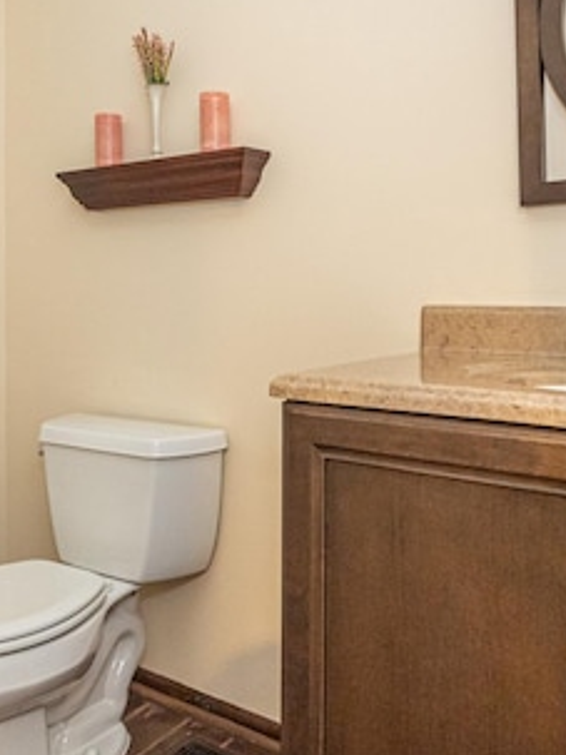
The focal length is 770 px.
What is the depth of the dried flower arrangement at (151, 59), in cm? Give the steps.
Opposite edges: (147, 28), (147, 84)
Real span ≈ 14.2 cm
Apparent span = 84 - 28 = 56 px
Depth = focal length · real span / apparent span = 770 · 14.2 / 56 = 195.2 cm
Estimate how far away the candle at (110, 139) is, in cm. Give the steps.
Opposite edges: (108, 112), (108, 166)
Real span ≈ 14.0 cm
Apparent span = 166 - 112 = 54 px
Depth = focal length · real span / apparent span = 770 · 14.0 / 54 = 199.6 cm
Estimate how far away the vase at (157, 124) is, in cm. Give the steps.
Opposite edges: (156, 83), (156, 156)
Real span ≈ 18.3 cm
Apparent span = 156 - 83 = 73 px
Depth = focal length · real span / apparent span = 770 · 18.3 / 73 = 193.0 cm
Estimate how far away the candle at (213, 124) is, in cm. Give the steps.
Opposite edges: (215, 91), (215, 150)
Real span ≈ 13.7 cm
Apparent span = 150 - 91 = 59 px
Depth = focal length · real span / apparent span = 770 · 13.7 / 59 = 178.8 cm
